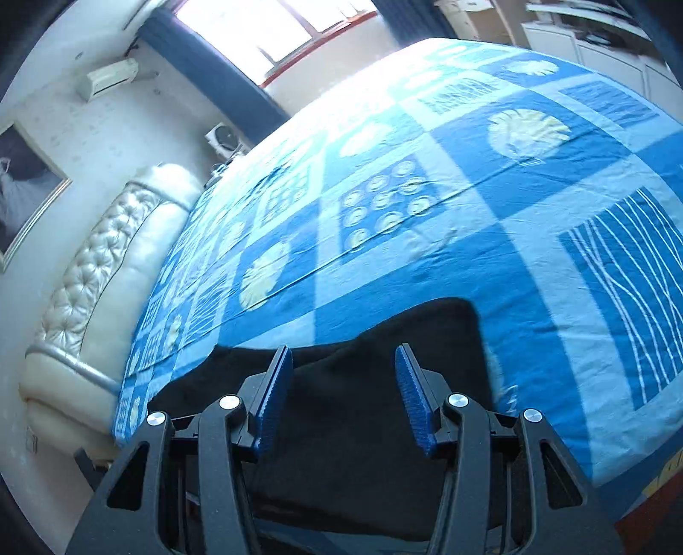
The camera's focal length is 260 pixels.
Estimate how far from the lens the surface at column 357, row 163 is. 45.2 cm
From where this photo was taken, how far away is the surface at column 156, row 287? 110.7 cm
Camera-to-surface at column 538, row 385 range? 13.4 cm
